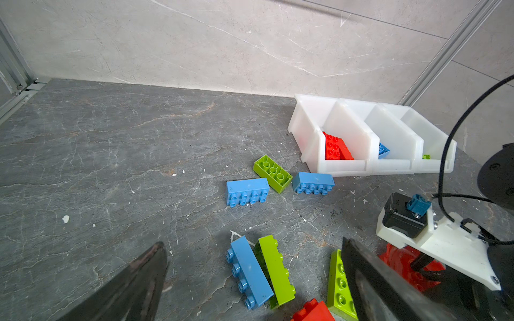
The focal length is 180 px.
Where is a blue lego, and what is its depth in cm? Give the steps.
Pixel: (314, 183)
Opposite edges: (312, 192), (313, 173)
Apparent span = sqrt((313 - 312)^2 + (192 - 173)^2) = 19 px
Physical span ≈ 3.1 cm
Depth = focal length * physical span / apparent span = 180 * 3.1 / 19 = 29.4 cm
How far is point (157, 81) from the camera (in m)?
0.480
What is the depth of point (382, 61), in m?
0.604
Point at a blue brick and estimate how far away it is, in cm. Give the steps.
Pixel: (254, 285)
Opposite edges: (238, 277), (260, 266)
Apparent span = sqrt((260 - 238)^2 + (277 - 266)^2) = 25 px
Physical span ≈ 2.7 cm
Depth = focal length * physical span / apparent span = 180 * 2.7 / 25 = 19.4 cm
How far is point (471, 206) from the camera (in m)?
0.391
